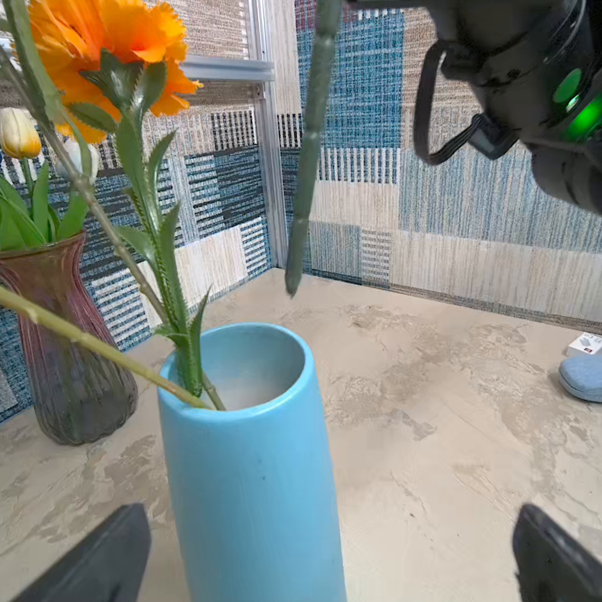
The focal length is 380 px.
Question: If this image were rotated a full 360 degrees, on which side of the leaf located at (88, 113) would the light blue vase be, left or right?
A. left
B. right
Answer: B. right

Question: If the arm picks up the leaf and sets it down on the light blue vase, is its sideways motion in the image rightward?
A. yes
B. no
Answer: A. yes

